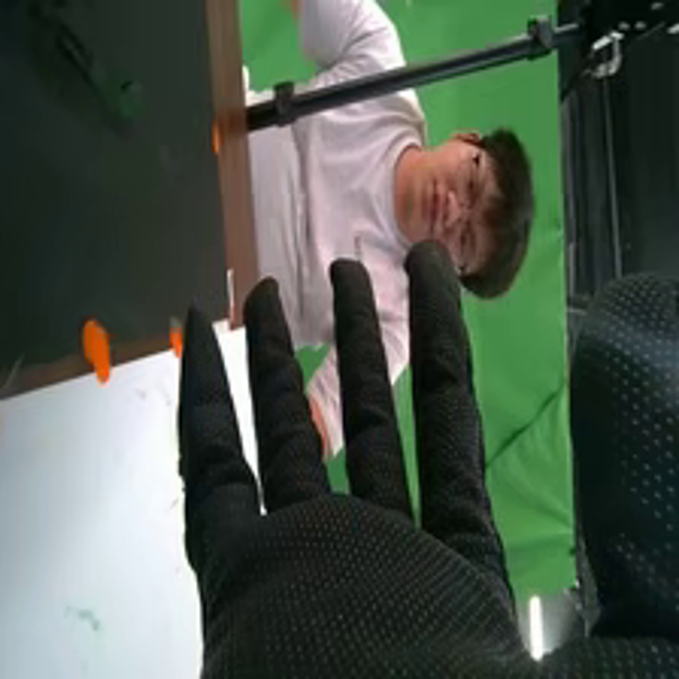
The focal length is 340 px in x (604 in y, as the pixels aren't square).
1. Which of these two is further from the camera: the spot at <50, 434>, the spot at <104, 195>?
spot at <104, 195>
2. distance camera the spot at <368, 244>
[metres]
0.713
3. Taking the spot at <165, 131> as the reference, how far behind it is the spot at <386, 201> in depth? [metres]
0.418
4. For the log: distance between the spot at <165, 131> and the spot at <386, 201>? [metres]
0.484
